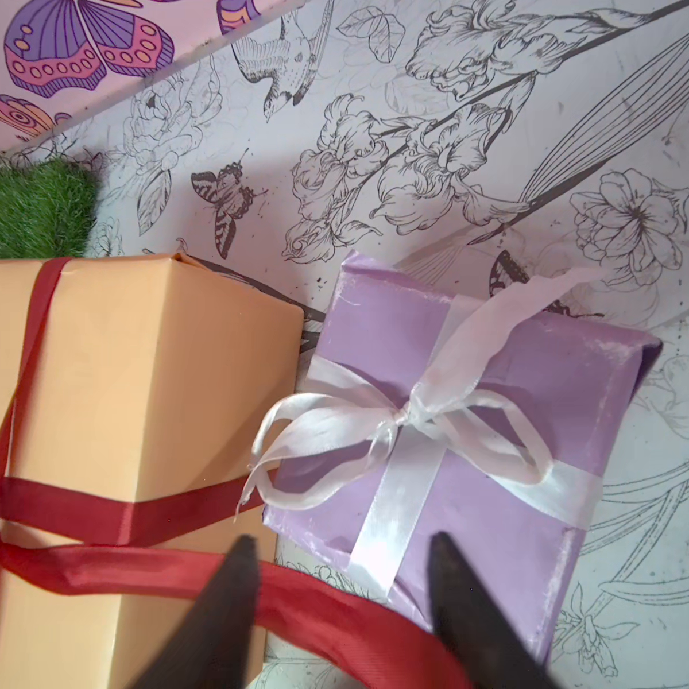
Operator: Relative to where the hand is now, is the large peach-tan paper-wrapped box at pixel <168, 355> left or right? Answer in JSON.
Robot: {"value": "left"}
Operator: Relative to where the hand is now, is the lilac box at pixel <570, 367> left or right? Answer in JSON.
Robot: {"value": "right"}
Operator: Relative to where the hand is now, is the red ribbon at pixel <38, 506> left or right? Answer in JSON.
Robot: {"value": "left"}
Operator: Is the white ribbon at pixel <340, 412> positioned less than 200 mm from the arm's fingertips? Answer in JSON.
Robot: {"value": true}
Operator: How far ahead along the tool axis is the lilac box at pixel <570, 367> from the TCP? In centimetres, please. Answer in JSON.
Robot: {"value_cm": 6.5}
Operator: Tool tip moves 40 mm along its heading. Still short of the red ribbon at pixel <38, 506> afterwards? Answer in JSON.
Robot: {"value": true}
